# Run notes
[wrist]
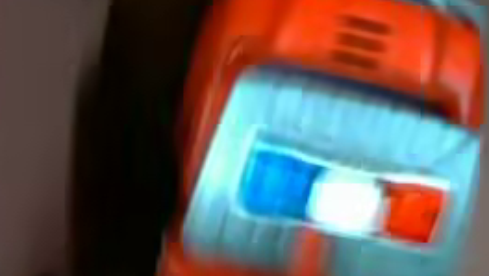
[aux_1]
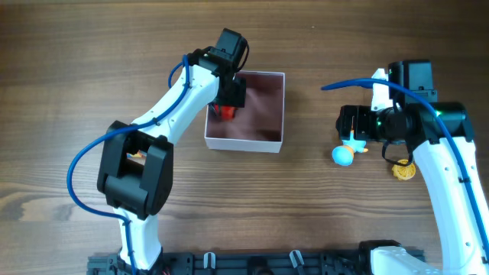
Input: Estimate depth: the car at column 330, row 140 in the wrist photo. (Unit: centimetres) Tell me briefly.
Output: Approximately 9.1 centimeters.
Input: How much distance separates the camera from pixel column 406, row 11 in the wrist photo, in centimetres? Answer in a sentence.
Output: That's 10.5 centimeters.
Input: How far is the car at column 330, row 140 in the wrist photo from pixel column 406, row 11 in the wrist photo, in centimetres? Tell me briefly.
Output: Roughly 3.2 centimeters in a straight line.
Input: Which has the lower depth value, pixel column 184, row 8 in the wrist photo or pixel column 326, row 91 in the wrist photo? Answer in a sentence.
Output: It looks like pixel column 326, row 91 in the wrist photo is nearer.
